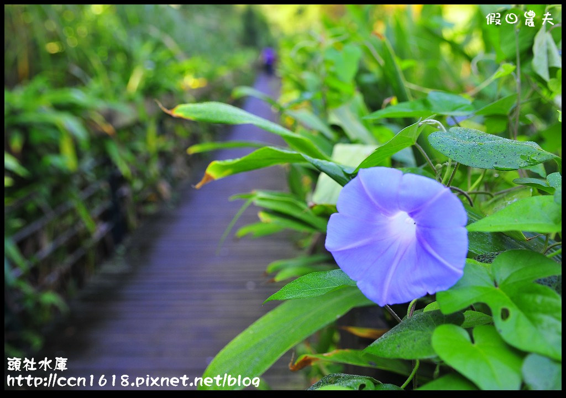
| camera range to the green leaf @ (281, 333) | 47.6 cm |
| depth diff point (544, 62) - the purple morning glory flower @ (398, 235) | 17.8 cm |
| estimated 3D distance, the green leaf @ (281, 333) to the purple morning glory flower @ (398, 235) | 15.5 cm |
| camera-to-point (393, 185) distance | 34.4 cm |
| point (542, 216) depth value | 34.5 cm |
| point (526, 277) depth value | 33.7 cm |
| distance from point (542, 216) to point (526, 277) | 3.2 cm |
